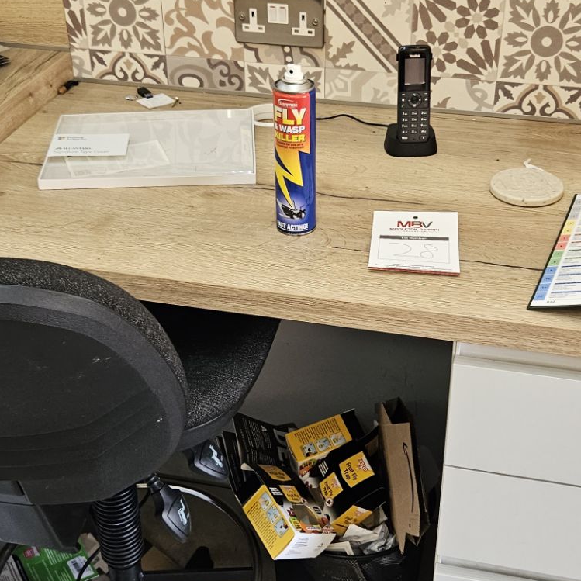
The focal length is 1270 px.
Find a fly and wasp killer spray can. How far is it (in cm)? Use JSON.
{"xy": [294, 150], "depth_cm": 145.5}
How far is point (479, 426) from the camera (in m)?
1.462
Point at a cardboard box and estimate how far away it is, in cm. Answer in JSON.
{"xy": [402, 474], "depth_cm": 178.7}
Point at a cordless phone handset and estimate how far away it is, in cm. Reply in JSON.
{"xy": [413, 103], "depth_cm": 169.5}
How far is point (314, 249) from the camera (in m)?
1.497
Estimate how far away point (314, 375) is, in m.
2.222
